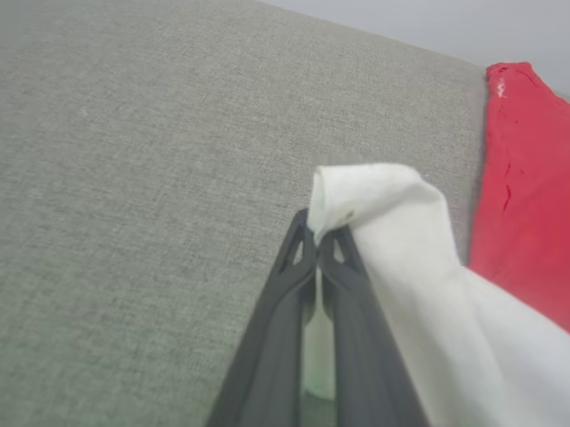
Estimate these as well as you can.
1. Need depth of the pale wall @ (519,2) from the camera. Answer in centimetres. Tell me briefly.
Looks like 41.8 centimeters.
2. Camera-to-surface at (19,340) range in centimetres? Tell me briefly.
About 12.3 centimeters from the camera.
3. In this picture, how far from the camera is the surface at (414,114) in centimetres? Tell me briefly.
Somewhere near 23.0 centimeters.
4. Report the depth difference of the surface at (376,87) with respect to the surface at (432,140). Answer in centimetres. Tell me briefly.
by 3.5 centimeters
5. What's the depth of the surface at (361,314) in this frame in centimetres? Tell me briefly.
Maybe 7.0 centimeters.
